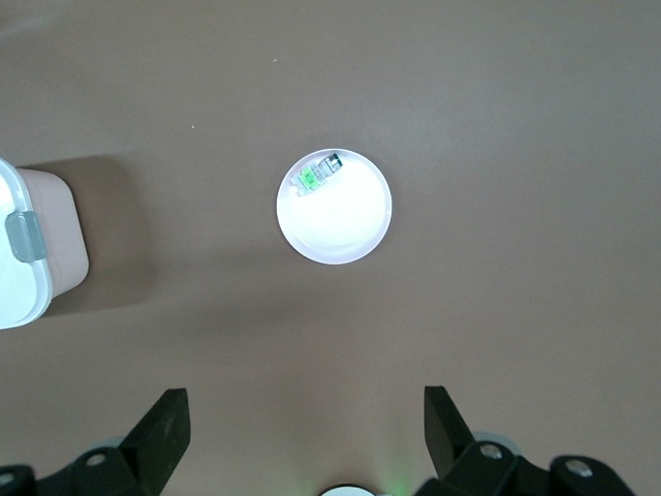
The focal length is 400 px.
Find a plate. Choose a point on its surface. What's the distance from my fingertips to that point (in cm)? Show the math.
Where the fingertips would meet: pixel (306, 395), depth ≈ 16.4 cm
Plate: pixel (334, 224), depth ≈ 66.2 cm
Ahead = object depth - fingertip depth = 66.2 - 16.4 = 49.8 cm
Right of the fingertips ≈ 1.3 cm
Down from the fingertips ≈ -10.1 cm
Distance = √(ahead² + right² + down²) = √(49.8² + 1.3² + (-10.1)²) = 50.8 cm
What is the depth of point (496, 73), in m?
0.618
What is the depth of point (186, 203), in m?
0.664
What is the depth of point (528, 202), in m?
0.650
